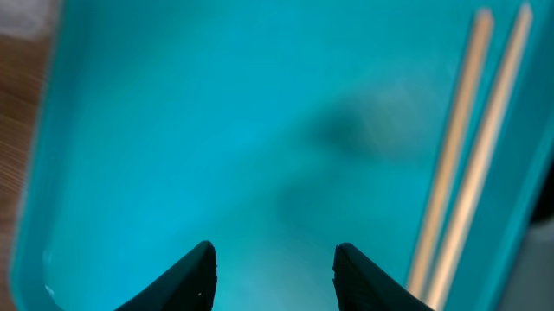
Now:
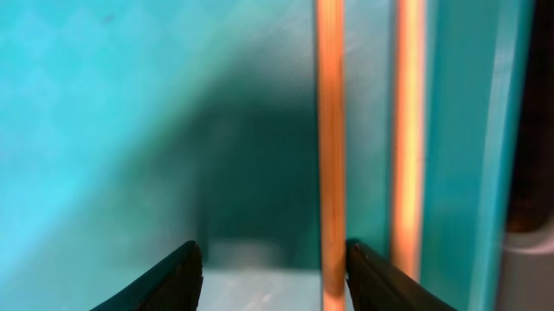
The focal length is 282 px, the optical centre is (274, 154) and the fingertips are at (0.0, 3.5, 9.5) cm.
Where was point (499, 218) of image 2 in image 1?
[524, 224]
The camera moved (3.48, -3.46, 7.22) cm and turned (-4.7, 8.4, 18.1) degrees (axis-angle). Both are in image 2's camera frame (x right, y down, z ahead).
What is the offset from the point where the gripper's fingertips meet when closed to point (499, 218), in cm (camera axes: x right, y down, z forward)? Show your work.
Same point in image 1: (524, 224)
Lens distortion: small
Corrected for the turn = (524, 224) rotated by (4.7, -8.4, -18.1) degrees = (462, 129)
Disparity in y = 129 - 218 = -89 px
Pixels from centre = 129 - 154 = -25 px
Depth = (focal length * move down - pixels from centre * move ahead) / disparity = (282 * (-3.46) - (-25) * 7.22) / (-89) = (-975.72 - (-180.5)) / (-89) = -795.22 / (-89) = 8.9 cm
Right of the camera: about 7.3 cm
Down from the camera: about 2.1 cm
From the fingertips = (right, down, depth) - fingertips = (7.3, 2.1, 8.9) - (0.0, 3.5, 9.5) = (7.3, -1.4, -0.6) cm
Would the fingertips close on that exact spot? no
